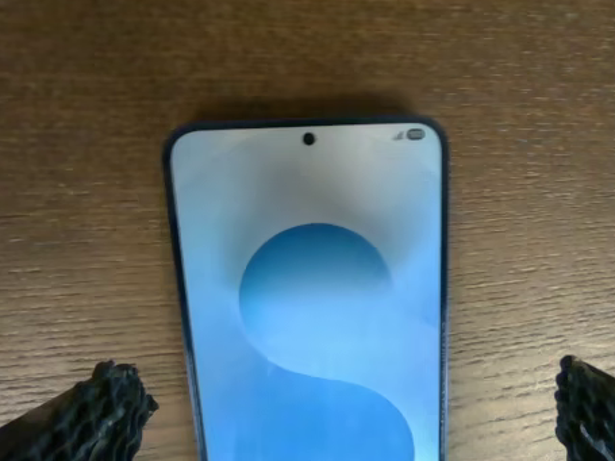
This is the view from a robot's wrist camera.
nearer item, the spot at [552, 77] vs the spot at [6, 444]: the spot at [6, 444]
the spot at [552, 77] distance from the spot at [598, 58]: 1.6 centimeters
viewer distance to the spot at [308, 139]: 11.7 centimeters
